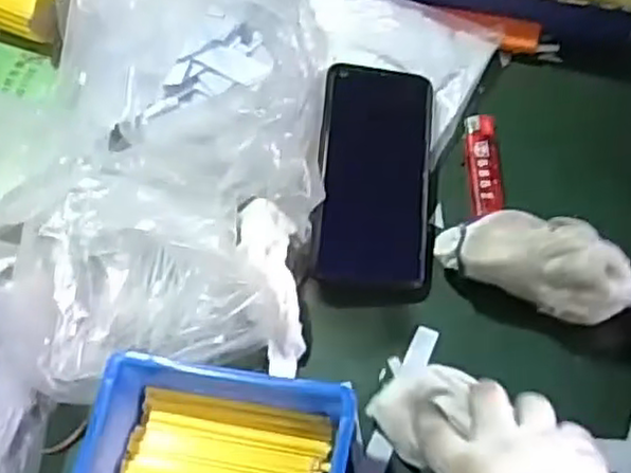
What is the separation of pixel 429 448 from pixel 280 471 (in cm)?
9.5

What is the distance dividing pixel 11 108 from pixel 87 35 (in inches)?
3.11

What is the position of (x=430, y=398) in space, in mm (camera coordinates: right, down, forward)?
(68, 95, 438)

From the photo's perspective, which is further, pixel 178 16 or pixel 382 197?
pixel 178 16

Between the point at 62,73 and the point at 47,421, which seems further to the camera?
the point at 62,73

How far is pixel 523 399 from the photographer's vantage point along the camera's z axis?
16.11 inches

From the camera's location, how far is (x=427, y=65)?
0.561 meters

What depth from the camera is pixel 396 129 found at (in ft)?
1.736

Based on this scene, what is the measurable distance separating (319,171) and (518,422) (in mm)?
213

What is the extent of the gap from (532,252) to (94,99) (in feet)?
1.141

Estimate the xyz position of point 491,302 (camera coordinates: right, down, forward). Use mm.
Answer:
(115, 43, 484)

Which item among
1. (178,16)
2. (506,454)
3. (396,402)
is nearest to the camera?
(506,454)

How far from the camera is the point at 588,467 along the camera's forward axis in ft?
1.188

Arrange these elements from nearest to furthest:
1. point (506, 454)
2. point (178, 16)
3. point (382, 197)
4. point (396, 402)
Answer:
point (506, 454)
point (396, 402)
point (382, 197)
point (178, 16)

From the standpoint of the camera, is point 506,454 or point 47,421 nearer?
point 506,454

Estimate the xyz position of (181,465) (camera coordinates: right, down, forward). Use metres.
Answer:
(-0.079, 0.136, 0.444)

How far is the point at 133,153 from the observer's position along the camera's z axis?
1.748ft

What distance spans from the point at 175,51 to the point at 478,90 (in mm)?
230

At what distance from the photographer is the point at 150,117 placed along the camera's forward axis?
1.802 ft

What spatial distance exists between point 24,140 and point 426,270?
313 mm

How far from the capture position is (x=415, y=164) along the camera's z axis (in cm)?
52.2

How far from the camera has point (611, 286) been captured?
0.427 metres

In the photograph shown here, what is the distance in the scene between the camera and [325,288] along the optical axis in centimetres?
50.5
